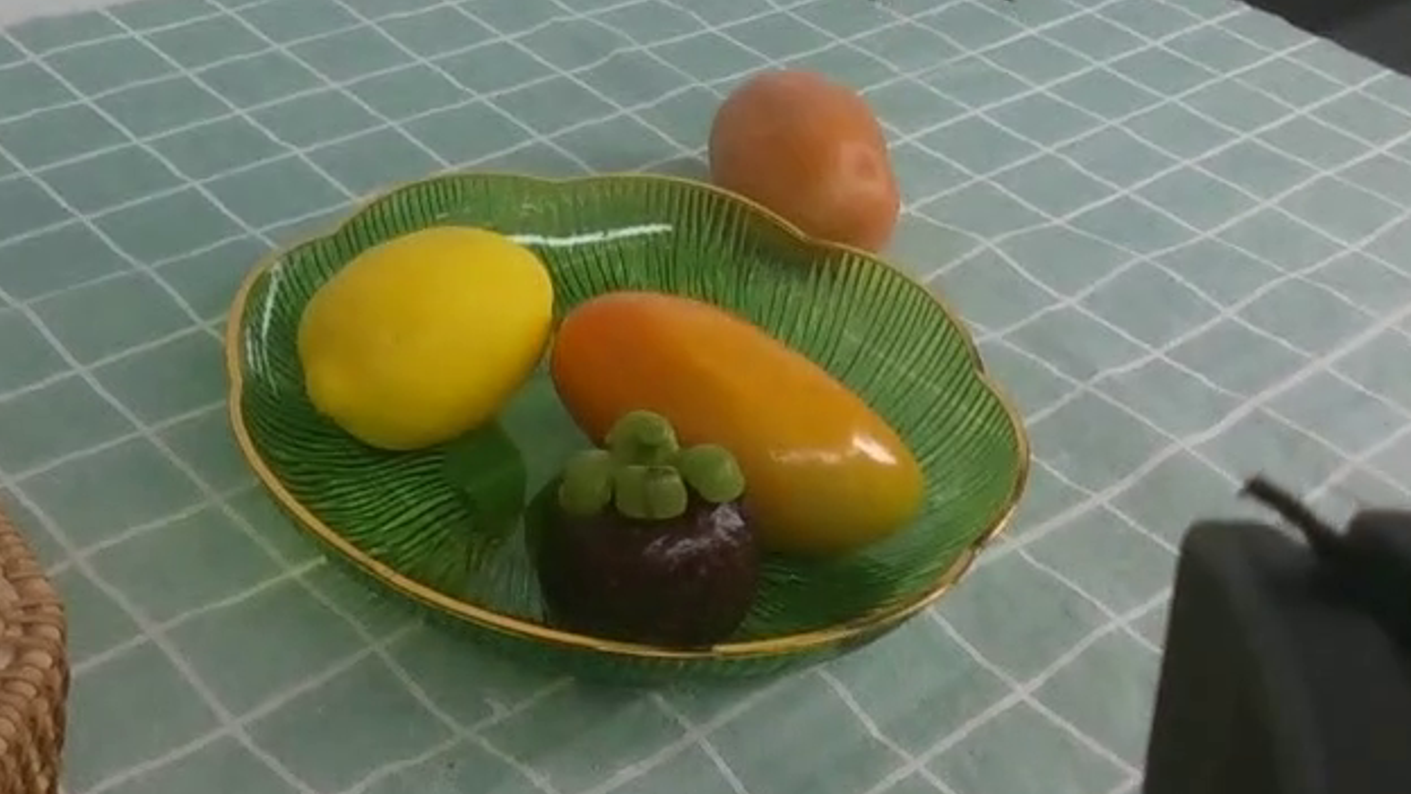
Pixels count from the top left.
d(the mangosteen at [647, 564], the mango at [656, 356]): 7.8 centimeters
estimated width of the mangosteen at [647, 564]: 5.9 centimeters
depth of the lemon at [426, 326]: 59.2 centimeters
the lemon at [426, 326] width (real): 7.6 centimeters
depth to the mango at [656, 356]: 58.7 centimeters
